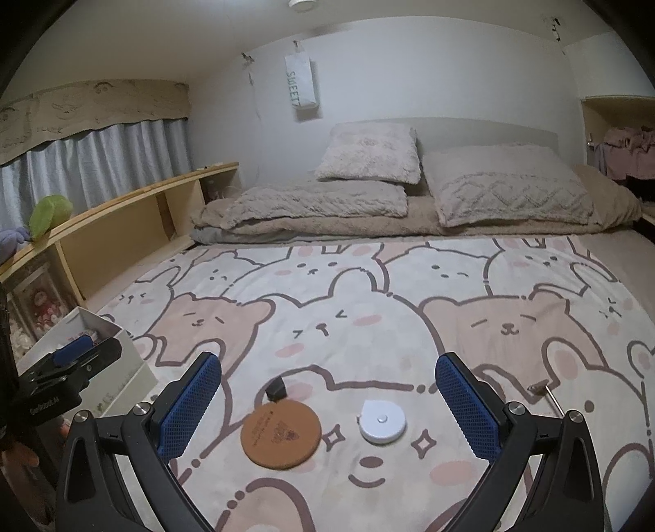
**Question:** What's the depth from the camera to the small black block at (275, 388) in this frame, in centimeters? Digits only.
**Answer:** 29.7

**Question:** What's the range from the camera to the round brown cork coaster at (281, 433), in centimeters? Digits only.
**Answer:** 24.7

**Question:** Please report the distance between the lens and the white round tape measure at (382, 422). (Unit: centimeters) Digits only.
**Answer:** 23.8

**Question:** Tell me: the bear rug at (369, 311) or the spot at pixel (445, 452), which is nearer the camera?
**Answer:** spot at pixel (445, 452)

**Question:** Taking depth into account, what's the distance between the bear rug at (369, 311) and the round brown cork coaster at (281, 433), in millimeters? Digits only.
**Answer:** 261

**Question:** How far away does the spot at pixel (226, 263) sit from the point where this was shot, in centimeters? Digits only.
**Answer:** 73.9

